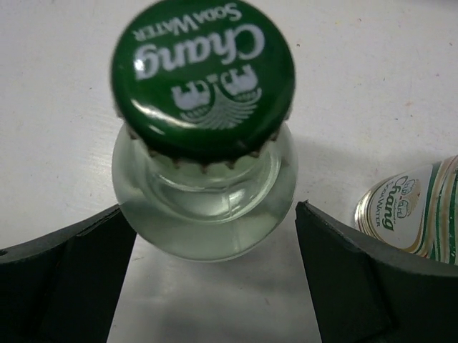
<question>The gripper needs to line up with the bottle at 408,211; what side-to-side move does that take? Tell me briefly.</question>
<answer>Taken left-right from the claw, the bottle at 408,211 is located 9.7 cm right.</answer>
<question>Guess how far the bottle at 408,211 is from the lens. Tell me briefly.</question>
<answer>From where the picture was taken, the bottle at 408,211 is about 14.1 cm away.</answer>
